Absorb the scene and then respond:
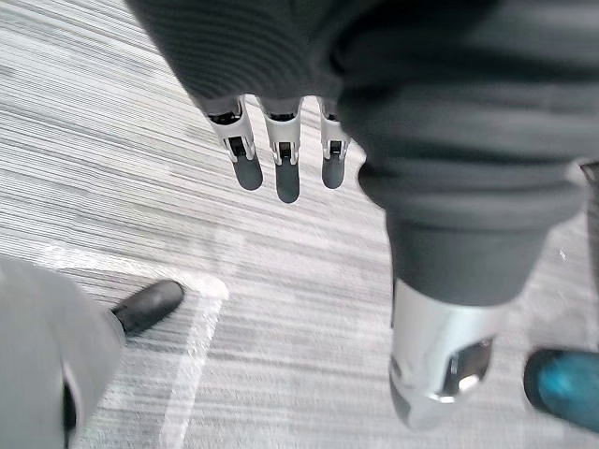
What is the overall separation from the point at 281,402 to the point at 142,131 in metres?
0.571

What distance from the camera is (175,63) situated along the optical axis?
0.067m

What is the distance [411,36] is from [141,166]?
1.932ft

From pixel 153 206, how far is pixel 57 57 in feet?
1.104

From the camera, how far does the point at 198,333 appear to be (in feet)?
1.642

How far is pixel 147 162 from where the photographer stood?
530mm

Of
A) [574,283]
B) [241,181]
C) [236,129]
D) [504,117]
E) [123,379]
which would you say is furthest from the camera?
[574,283]

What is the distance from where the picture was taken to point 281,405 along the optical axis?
51.8 cm

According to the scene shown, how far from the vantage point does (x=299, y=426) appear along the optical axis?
20.50 inches

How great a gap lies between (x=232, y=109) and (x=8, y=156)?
1.995 feet

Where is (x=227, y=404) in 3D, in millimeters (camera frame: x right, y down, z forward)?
(-139, 303, 495)

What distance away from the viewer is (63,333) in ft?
0.596

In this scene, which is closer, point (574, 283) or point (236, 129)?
point (236, 129)

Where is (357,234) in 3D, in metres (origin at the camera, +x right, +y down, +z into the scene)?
(0.113, 0.005, 0.626)

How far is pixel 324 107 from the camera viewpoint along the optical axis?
4.02 inches

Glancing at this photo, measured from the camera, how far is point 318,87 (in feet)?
0.209

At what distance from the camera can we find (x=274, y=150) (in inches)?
5.95

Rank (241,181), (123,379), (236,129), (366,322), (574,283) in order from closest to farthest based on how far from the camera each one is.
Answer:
1. (236,129)
2. (241,181)
3. (123,379)
4. (366,322)
5. (574,283)

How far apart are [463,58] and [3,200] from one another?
665 millimetres

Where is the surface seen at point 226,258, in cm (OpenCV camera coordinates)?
(-15.4, 5.1, 53.5)

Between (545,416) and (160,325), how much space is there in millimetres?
908

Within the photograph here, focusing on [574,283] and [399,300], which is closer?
[399,300]

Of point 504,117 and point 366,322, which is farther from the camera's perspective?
point 366,322
